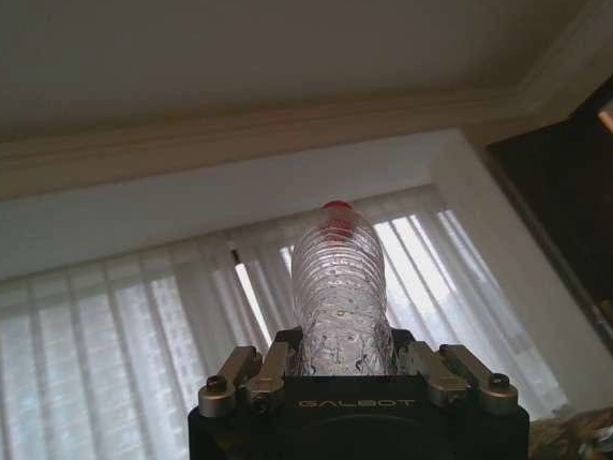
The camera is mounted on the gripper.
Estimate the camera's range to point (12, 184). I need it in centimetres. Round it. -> Looks like 155 cm.
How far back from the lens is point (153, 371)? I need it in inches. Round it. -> Looks like 82 in.
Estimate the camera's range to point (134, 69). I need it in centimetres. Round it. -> About 153 cm.
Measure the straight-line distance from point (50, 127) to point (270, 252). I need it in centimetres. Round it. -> They're about 135 cm apart.
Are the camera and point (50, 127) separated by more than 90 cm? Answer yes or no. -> Yes.
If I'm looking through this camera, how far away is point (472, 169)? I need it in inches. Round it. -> Depth: 93 in.
